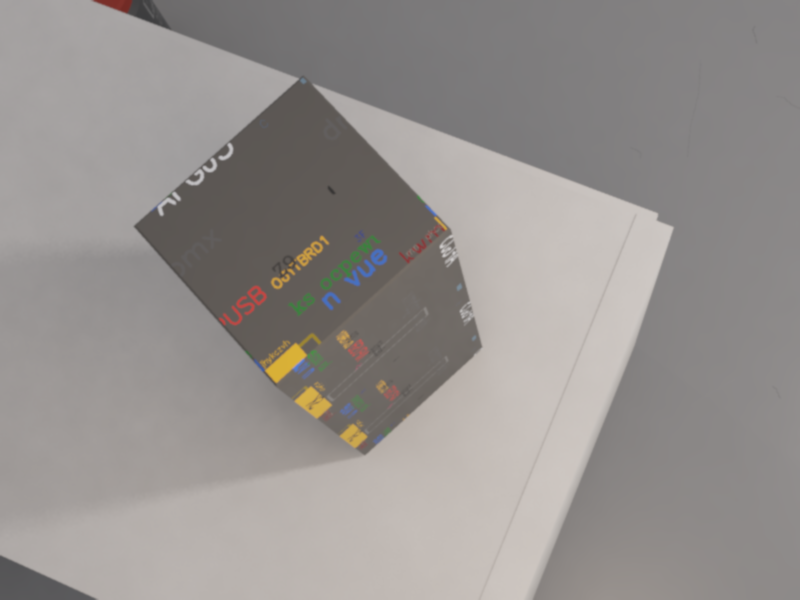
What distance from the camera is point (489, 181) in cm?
66.6

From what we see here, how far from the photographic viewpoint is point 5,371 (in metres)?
0.671

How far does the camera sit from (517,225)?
66.0 cm

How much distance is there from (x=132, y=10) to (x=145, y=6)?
0.017 metres

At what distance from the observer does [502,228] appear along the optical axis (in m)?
0.661

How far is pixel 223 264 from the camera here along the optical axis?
0.445 meters

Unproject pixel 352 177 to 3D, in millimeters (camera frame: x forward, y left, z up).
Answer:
(447, 15, 38)

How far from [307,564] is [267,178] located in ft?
0.801

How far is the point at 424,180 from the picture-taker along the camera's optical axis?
66.9 centimetres

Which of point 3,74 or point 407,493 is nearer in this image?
point 407,493

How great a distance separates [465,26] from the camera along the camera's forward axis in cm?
101.7

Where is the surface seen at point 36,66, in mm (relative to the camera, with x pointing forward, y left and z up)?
(700, 175, 112)

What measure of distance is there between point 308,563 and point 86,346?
14.4cm

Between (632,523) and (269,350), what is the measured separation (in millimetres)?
549

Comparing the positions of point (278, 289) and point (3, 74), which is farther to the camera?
point (3, 74)

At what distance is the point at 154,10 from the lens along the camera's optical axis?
952mm

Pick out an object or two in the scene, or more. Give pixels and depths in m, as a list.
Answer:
- box (321,267): 0.442 m
